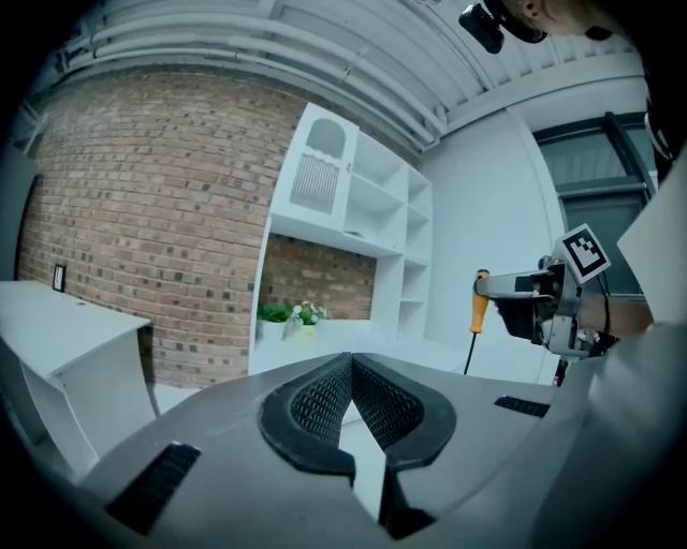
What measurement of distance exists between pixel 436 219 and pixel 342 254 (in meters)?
0.94

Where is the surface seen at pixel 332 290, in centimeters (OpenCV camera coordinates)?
(-8.5, 10.3, 99.6)

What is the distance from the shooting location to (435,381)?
2.56 inches

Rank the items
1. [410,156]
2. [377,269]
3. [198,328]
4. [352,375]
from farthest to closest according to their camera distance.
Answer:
1. [410,156]
2. [377,269]
3. [198,328]
4. [352,375]

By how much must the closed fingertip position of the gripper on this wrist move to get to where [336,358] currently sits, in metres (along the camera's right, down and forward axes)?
(-0.014, 0.002, -0.012)

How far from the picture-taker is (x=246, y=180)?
2.387ft

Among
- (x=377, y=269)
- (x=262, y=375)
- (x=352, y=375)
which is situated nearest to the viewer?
(x=262, y=375)

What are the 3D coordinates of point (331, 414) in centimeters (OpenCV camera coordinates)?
(-0.9, 8.3, 7.7)

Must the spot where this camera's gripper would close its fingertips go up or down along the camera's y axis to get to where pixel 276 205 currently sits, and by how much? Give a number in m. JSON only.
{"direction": "up", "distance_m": 0.298}

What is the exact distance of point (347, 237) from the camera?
0.71m

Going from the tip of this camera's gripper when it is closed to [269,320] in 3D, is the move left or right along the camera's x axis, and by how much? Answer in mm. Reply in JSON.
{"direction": "left", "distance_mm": 319}

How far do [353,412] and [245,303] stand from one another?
712 mm

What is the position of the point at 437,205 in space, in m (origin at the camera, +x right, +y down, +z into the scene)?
(0.833, -0.625, 1.309)

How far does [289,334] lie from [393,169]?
121.7 cm

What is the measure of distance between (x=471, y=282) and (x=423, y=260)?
1.382 feet

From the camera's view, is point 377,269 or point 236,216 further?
point 377,269

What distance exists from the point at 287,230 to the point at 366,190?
47.9 cm

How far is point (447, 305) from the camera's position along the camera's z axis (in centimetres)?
112.4

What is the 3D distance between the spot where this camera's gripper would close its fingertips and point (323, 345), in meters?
0.67

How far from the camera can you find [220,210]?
0.67 metres

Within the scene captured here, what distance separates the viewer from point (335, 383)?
8.7 cm

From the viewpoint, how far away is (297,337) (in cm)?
71.8

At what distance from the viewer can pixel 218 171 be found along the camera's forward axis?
0.64m

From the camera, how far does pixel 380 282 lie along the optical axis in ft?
3.33

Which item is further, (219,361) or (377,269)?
(377,269)

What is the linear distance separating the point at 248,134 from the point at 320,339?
1.25 m

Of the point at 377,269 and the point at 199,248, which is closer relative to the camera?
the point at 199,248
